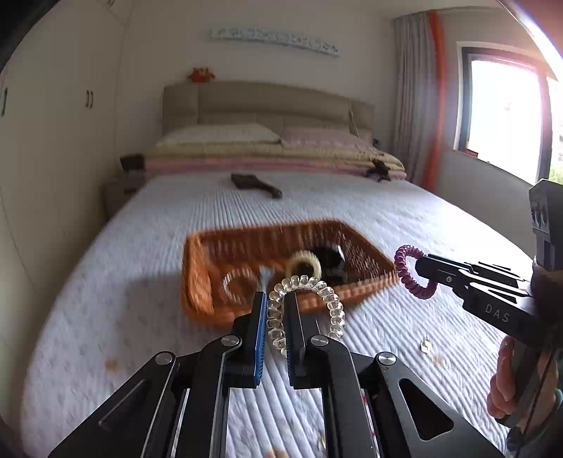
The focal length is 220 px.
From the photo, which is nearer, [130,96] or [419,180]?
[130,96]

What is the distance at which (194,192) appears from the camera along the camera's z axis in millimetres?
713

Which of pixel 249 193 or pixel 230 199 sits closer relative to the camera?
pixel 230 199

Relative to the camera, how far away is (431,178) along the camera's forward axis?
1640 millimetres

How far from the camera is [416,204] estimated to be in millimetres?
861

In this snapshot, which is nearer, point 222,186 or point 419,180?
point 222,186

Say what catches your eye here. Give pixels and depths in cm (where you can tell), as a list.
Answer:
- pale ring (239, 282)
- clear coil band (327, 299)
- bed (387, 208): 73.2 cm

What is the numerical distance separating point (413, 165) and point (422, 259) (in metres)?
2.179

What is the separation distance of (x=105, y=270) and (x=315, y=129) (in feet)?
4.606

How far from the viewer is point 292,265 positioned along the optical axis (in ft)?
1.020

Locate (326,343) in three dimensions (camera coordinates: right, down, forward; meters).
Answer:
(0.019, 0.040, 0.078)

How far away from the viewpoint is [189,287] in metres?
0.219

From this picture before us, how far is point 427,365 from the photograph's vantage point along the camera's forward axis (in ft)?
0.639

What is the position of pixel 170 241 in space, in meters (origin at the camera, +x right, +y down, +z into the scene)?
(-0.221, 0.001, 0.413)

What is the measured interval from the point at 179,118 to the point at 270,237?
4.953ft

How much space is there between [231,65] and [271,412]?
6.613 ft

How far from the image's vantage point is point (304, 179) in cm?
98.5

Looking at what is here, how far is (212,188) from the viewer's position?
75.8cm
